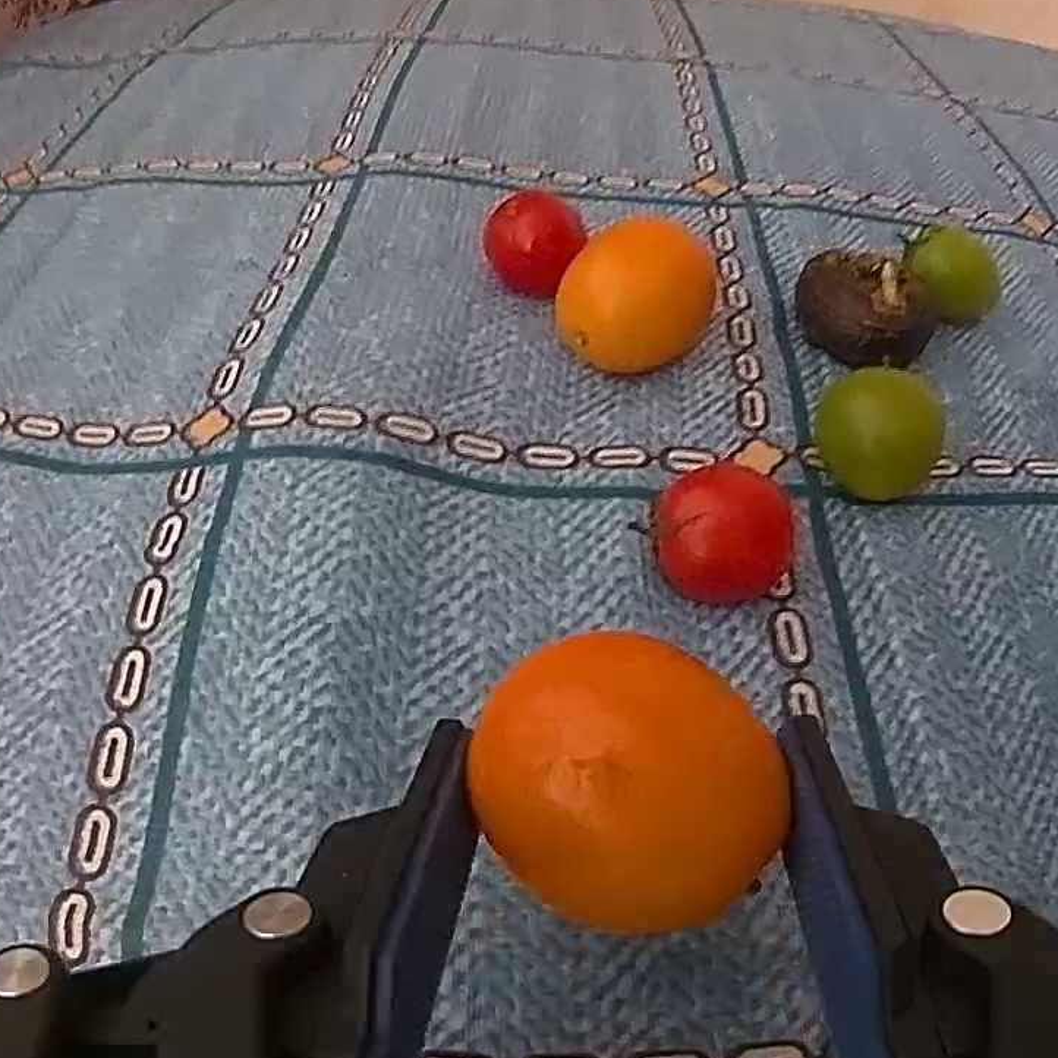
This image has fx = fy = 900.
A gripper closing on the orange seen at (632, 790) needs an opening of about 3.9 cm.
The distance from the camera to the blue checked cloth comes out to 16.2 cm.
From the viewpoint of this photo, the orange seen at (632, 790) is 9.7 cm away.
